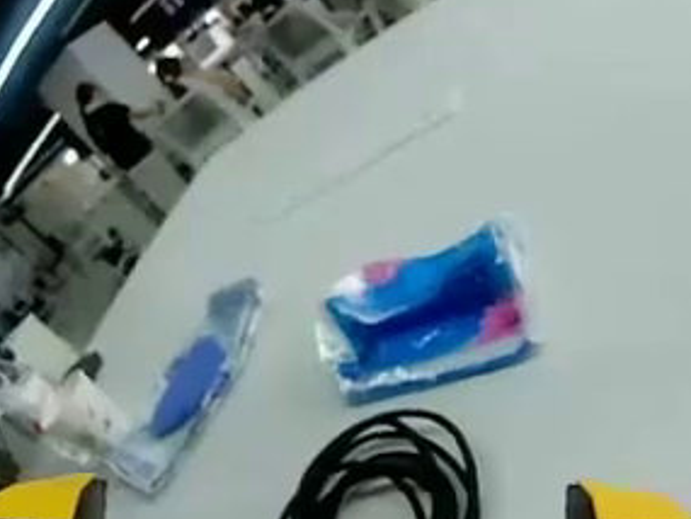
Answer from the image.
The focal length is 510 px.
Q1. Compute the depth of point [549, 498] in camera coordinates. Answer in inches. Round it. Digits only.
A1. 7

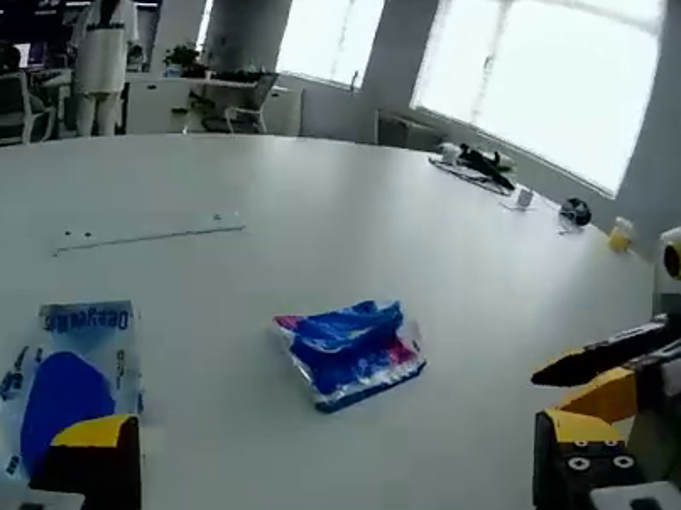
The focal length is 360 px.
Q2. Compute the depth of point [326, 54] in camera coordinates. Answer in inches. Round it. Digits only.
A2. 137

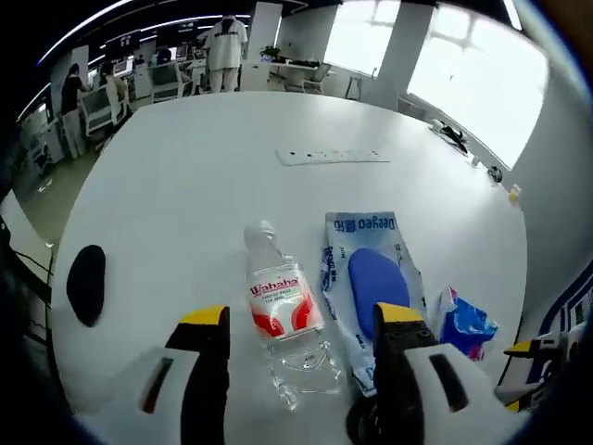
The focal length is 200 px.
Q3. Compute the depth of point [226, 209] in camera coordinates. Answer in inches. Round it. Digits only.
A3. 10

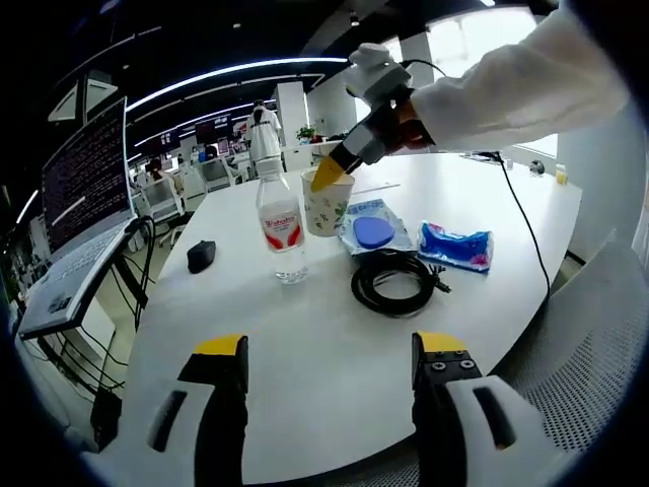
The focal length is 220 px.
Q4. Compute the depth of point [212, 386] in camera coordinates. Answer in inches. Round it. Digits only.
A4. 2

